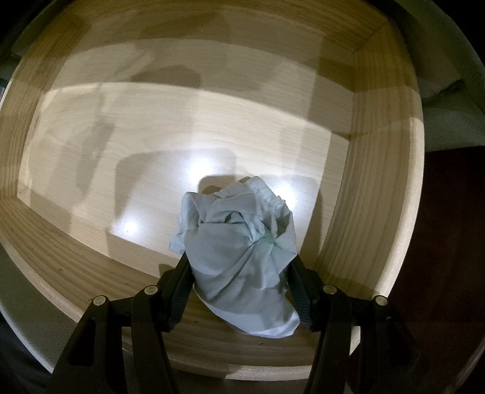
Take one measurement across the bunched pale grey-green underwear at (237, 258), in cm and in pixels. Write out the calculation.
Physical size ≈ 5.3 cm
Endpoints: (188, 260), (296, 256)
Size in the image = √((296 - 188)² + (260 - 256)²) = 108 px
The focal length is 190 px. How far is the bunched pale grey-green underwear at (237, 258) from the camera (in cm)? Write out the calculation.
Distance = focal length × physical size / size in the image = 190 × 5.3 / 108 = 9.3 cm
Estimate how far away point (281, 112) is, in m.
0.107
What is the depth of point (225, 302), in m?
0.084
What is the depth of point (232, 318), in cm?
8.4
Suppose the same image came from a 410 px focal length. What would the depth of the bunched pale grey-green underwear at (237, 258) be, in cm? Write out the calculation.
Distance = focal length × physical size / size in the image = 410 × 5.3 / 108 = 20.1 cm
